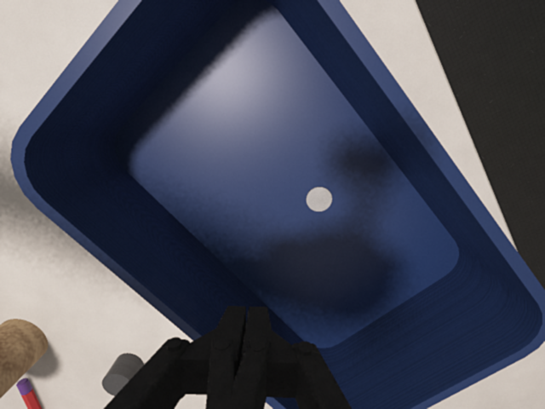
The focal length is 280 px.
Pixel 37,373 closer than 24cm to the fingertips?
No.
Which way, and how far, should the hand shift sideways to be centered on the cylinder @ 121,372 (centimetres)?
Left 13cm.
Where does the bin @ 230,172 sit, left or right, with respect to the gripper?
Left.
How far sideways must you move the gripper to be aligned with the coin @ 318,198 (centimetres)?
Right 4cm.
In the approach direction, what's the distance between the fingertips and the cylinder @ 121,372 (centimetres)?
11cm.
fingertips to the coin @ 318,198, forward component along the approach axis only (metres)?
0.12m.
